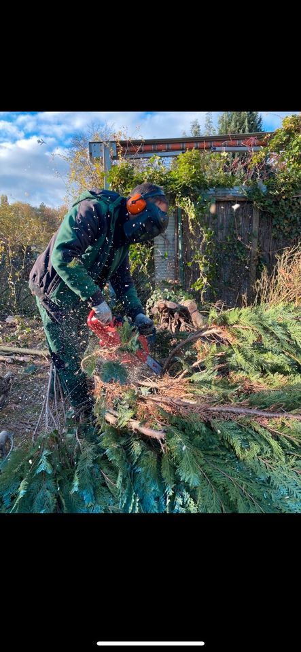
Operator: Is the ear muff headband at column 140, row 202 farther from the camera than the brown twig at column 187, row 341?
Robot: no
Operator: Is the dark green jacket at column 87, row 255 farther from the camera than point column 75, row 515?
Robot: yes
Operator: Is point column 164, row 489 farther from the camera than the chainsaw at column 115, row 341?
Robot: no
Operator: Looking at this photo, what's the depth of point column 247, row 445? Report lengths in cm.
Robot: It's roughly 172.2 centimetres from the lens.
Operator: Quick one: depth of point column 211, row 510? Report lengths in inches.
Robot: I'd estimate 62.0 inches.
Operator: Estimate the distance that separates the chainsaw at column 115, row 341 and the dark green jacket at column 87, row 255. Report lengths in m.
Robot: Straight line: 0.473 metres.
